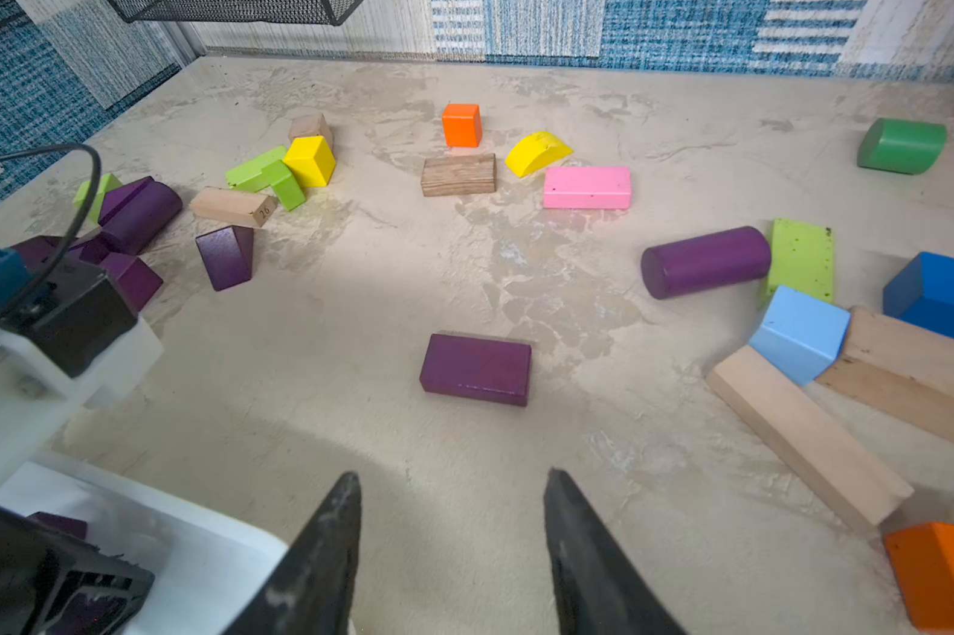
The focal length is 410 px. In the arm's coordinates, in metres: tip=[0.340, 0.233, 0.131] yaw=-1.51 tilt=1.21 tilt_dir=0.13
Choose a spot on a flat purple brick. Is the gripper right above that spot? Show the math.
Flat purple brick: pixel (475, 369)
Spot straight below the gripper: (499, 581)
Gap right in the picture ≈ -0.006 m
Gap up in the picture ≈ 0.088 m
Picture right, in the arm's axes = (cos(yaw), sin(yaw)) = (cos(-1.51), sin(-1.51)) = (0.061, -0.998)
Picture up, in the arm's axes = (-sin(yaw), cos(yaw)) = (0.998, 0.061)
Move = gap right × picture right + gap up × picture up = -0.006 × (0.061, -0.998) + 0.088 × (0.998, 0.061) = (0.087, 0.011) m
Target = tip + move = (0.340, 0.233) + (0.087, 0.011) = (0.427, 0.244) m
Length of the move = √(0.087² + 0.011²) = 0.088 m
Lined up (within 0.02 m)? 0.088 ≥ 0.02, so no
